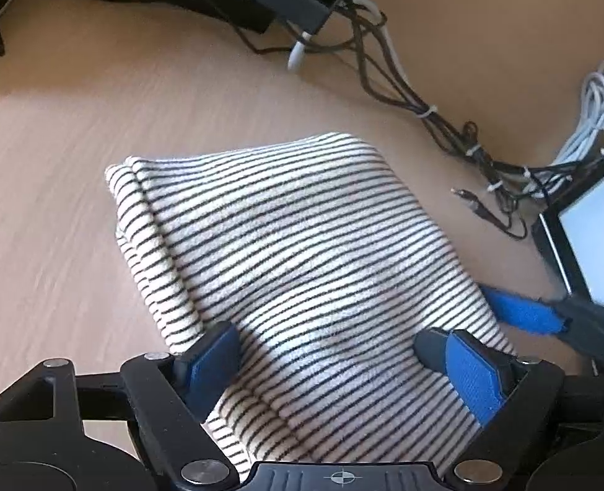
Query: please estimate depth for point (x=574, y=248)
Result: Roughly 45.6cm from the viewpoint.
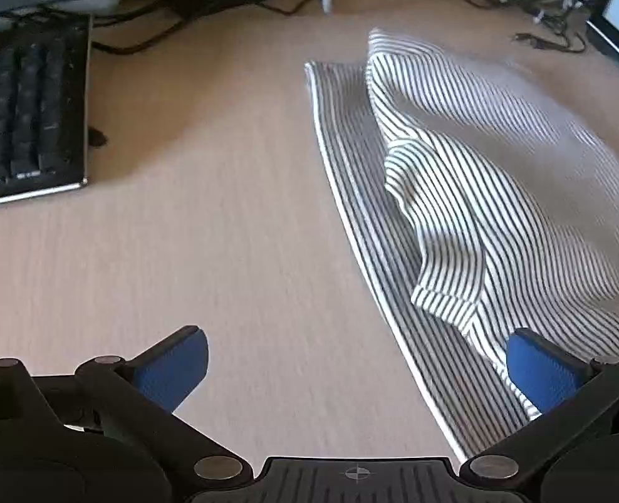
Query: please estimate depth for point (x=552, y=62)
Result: Roughly 42.0cm from the viewpoint.
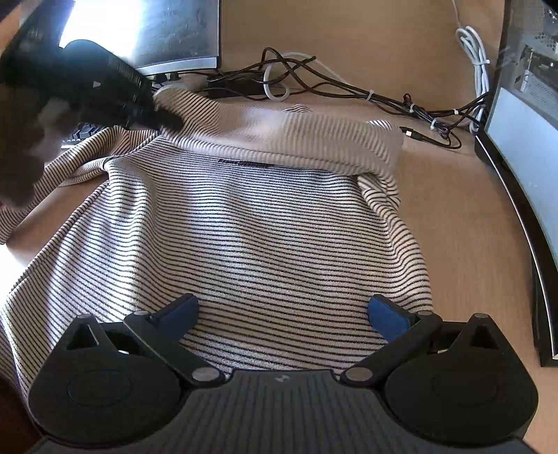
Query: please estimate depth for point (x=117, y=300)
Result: Roughly 12.6cm from the viewpoint.
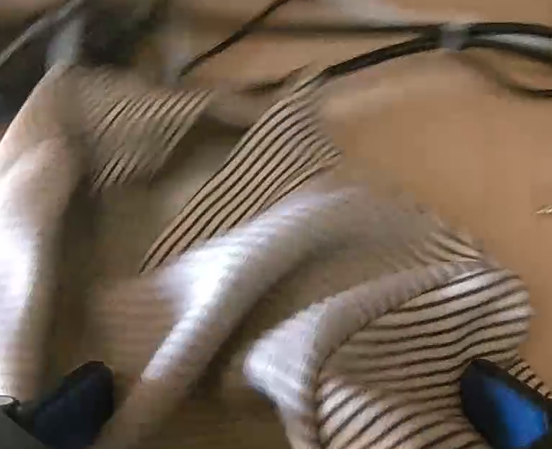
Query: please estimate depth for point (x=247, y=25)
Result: Roughly 26.5cm from the viewpoint.
